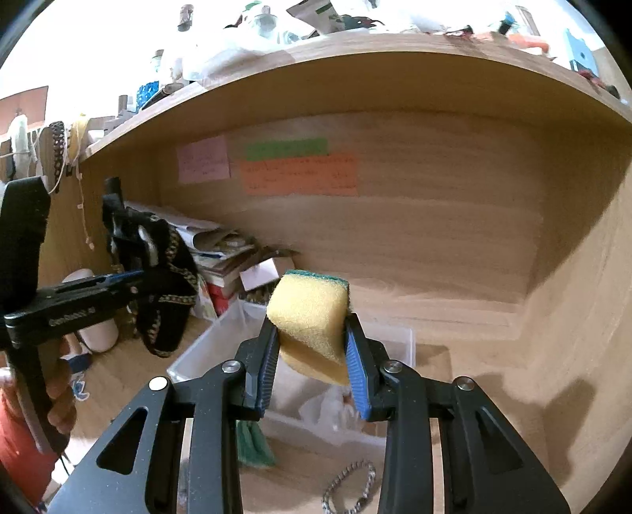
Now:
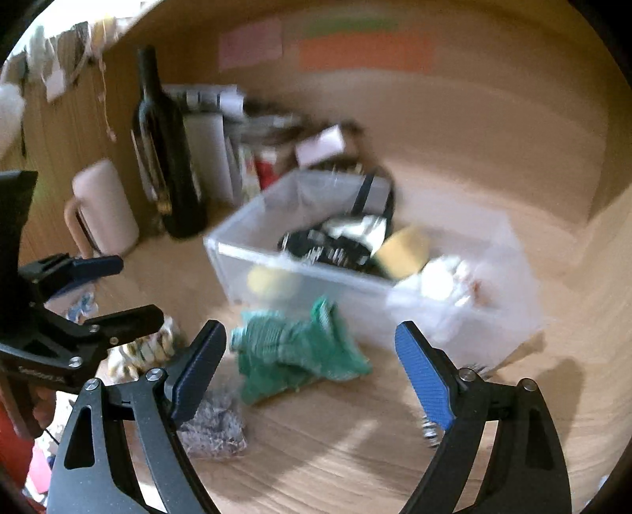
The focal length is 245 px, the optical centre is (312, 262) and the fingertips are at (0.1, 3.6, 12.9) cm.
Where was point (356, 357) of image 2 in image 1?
[268, 455]
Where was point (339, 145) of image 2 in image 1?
[274, 274]
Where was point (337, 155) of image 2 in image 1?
[275, 280]
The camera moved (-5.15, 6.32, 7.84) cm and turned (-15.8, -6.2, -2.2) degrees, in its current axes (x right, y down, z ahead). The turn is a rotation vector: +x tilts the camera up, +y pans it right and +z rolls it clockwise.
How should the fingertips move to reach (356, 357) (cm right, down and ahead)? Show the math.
Match in image 1: (268, 455)
Lens distortion: too large to triangulate
Estimated depth ~ 13.4 cm
Right of the camera ~ 2.5 cm
Down from the camera ~ 5.5 cm
From the fingertips = (right, down, depth) - fingertips = (2.5, 5.5, 13.4) - (0.1, 3.6, 12.9) = (2.4, 1.9, 0.5) cm
Between the fingers? no
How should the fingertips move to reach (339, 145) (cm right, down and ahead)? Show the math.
Match in image 1: (274, 274)
Lens distortion: too large to triangulate
Estimated depth ~ 28.4 cm
Right of the camera ~ 3.4 cm
Down from the camera ~ -14.9 cm
From the fingertips = (right, down, depth) - fingertips = (3.4, -14.9, 28.4) - (0.1, 3.6, 12.9) = (3.3, -18.5, 15.5) cm
Between the fingers? no
